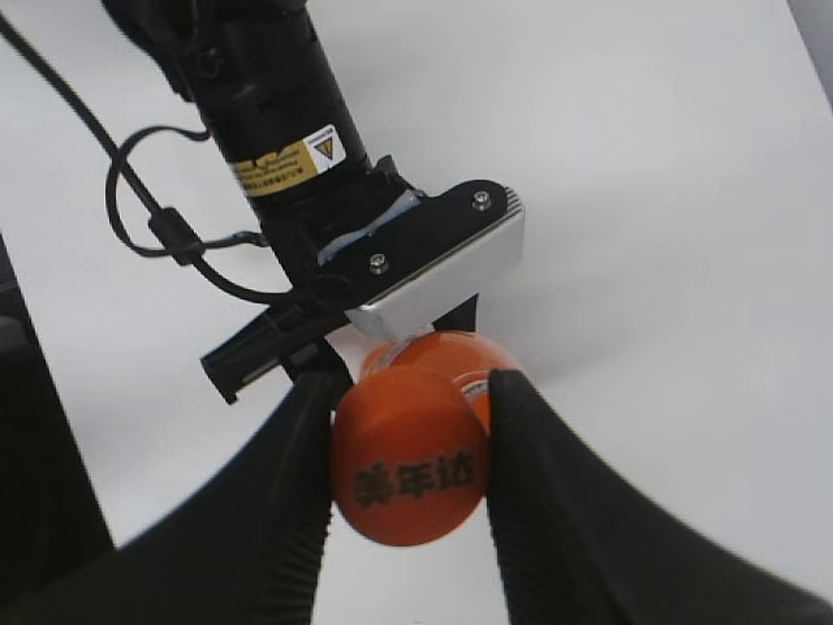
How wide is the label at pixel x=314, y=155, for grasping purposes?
0.014 meters
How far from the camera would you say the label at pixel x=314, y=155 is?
0.255 meters
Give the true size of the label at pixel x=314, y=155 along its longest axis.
0.044 meters
